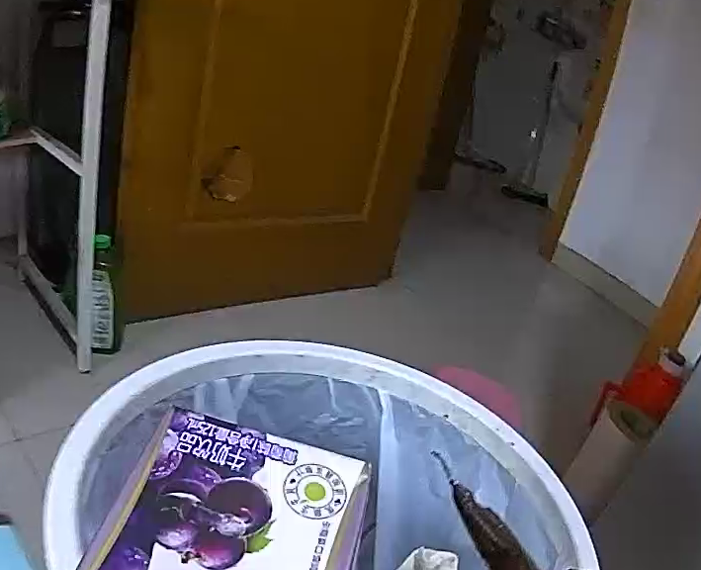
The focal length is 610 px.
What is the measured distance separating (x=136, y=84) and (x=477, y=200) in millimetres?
2356

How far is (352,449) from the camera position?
0.355 metres

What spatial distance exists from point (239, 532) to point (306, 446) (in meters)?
0.028

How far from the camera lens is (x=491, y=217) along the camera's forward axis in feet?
9.651

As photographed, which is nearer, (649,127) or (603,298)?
(649,127)

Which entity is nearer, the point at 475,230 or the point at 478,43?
the point at 475,230

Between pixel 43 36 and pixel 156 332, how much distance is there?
2.270 feet

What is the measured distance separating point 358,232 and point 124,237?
2.120 feet

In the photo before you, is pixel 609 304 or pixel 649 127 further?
pixel 609 304

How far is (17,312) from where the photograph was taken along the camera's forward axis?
1185 mm

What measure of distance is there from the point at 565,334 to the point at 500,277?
36.3 cm

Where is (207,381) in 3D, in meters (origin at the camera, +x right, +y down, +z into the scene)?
(-0.075, 0.050, 0.308)

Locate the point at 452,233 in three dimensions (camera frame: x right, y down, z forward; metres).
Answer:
(0.421, -0.223, 2.482)

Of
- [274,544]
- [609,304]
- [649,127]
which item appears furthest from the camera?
[609,304]

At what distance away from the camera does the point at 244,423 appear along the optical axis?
330 mm

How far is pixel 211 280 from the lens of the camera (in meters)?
1.338

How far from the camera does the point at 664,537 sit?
0.664 meters

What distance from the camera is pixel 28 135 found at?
3.438 feet

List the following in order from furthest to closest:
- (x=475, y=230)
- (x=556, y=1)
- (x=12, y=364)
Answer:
(x=556, y=1), (x=475, y=230), (x=12, y=364)

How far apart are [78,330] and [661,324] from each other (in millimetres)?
1159

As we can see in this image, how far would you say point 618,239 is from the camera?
7.758 ft

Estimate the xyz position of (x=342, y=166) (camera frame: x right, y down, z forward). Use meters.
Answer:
(-0.010, -0.286, 1.458)

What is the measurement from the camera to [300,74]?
1251 mm
